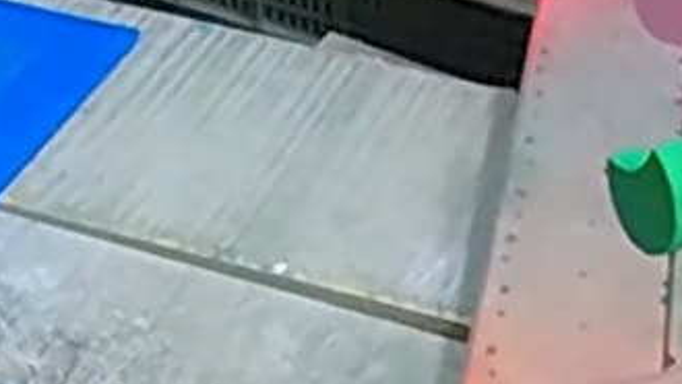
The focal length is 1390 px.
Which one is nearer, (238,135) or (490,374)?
(490,374)

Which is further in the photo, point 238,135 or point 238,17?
point 238,17

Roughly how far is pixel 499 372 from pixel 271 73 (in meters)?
0.252

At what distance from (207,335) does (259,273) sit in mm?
41

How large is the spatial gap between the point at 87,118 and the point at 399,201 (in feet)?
0.556

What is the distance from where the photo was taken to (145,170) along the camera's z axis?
0.679m

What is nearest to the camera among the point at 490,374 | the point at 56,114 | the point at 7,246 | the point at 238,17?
the point at 490,374

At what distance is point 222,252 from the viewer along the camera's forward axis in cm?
63.7

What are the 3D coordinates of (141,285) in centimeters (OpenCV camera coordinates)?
(-9.0, 4.2, 62.6)

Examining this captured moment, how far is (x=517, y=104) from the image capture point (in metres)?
0.699

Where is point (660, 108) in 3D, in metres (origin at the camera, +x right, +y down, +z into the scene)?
(0.154, -0.040, 0.667)

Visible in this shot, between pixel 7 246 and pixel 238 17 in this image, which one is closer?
pixel 7 246

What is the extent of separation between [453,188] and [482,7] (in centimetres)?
74.4

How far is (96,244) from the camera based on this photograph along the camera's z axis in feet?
2.109

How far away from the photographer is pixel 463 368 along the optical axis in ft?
1.871

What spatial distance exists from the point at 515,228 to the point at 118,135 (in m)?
0.213

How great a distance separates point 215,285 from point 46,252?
0.267 feet

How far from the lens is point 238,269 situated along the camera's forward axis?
63.1 cm

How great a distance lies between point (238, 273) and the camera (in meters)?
0.630

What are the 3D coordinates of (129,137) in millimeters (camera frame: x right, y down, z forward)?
(-107, -28, 701)

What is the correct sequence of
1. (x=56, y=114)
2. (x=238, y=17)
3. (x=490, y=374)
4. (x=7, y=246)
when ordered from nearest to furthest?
(x=490, y=374), (x=7, y=246), (x=56, y=114), (x=238, y=17)

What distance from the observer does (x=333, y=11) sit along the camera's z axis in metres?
1.468

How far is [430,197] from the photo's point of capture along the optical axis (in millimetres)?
666
